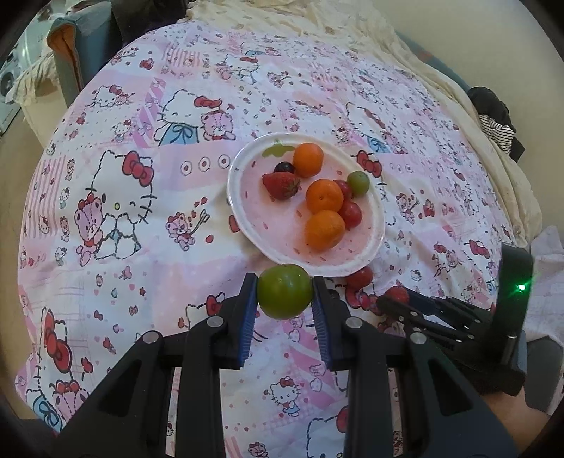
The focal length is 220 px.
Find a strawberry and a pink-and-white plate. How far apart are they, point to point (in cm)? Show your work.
Strawberry: pixel (282, 186), depth ≈ 23.4 cm
Pink-and-white plate: pixel (282, 229), depth ≈ 23.7 cm
Gap in the image plane ≈ 4.7 cm
Depth gap = 23.7 - 23.4 = 0.3 cm
Total distance = √(gap in the image plane² + depth gap²) = √(4.7² + 0.3²) = 4.7 cm
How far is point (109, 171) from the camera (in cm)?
17.5
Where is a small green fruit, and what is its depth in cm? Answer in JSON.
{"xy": [358, 182], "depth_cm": 26.6}
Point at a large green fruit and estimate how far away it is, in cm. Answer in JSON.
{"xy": [284, 291], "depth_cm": 10.6}
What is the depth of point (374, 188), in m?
0.281
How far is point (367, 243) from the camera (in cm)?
24.2
